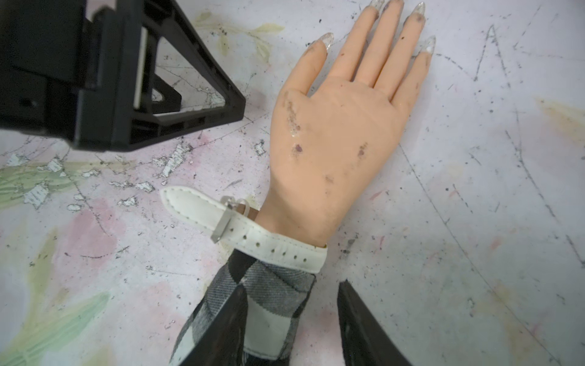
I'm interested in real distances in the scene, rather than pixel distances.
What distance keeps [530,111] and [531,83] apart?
2.2 centimetres

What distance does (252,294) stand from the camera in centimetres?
10.2

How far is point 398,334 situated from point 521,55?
0.215m

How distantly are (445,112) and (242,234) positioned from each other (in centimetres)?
17.2

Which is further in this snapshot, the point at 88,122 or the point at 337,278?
the point at 337,278

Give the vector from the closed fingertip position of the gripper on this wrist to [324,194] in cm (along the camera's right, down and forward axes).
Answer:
(2.0, -4.3, 2.3)

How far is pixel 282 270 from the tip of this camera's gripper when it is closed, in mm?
12

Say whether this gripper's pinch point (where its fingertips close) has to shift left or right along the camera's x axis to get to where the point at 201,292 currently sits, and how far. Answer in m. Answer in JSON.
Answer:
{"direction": "left", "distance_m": 0.069}

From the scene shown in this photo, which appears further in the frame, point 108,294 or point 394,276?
point 108,294

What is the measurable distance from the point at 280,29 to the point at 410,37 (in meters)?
0.114

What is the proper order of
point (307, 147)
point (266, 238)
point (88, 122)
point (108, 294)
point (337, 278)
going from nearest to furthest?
1. point (88, 122)
2. point (266, 238)
3. point (307, 147)
4. point (337, 278)
5. point (108, 294)

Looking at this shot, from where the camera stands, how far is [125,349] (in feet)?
0.519

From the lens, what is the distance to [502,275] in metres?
0.133

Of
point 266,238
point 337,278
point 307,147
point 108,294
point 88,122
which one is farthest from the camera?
point 108,294

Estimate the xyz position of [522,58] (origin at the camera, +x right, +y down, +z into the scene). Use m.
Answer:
(0.180, -0.087, 0.158)

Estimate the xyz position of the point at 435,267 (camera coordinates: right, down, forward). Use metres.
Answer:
(0.099, 0.056, 0.139)

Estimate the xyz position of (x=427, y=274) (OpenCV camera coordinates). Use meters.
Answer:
(0.093, 0.060, 0.139)

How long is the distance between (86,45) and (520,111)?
25.5 cm

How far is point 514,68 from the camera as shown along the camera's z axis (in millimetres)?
157

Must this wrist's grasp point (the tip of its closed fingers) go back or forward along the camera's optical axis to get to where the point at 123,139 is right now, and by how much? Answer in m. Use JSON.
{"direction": "back", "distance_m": 0.019}

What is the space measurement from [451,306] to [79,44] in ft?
0.739

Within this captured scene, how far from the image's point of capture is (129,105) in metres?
0.075

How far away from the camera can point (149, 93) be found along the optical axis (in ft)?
0.275

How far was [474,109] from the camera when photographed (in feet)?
0.510

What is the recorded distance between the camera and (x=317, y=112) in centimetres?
13.3

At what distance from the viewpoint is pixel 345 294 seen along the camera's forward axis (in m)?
0.086

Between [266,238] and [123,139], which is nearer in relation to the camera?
[123,139]
